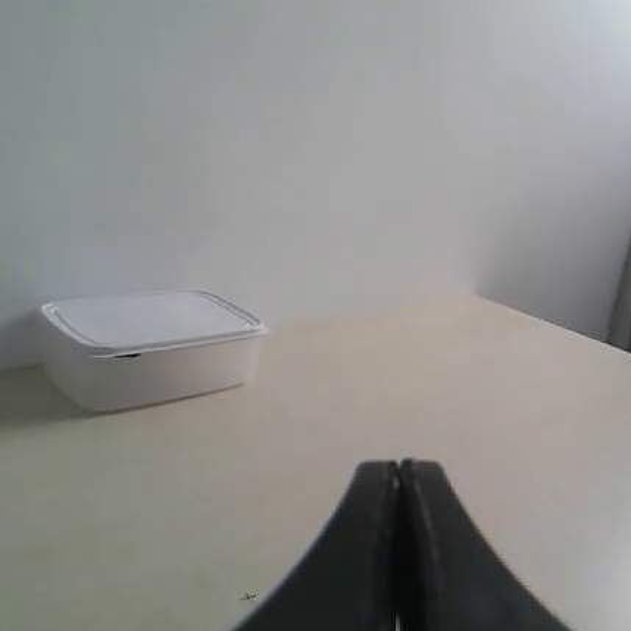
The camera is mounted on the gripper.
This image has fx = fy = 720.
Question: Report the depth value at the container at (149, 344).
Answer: The estimated depth of the container at (149, 344) from the camera is 62.7 centimeters.

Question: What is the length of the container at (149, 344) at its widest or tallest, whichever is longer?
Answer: The real-world length of the container at (149, 344) comes to approximately 19.6 centimeters.

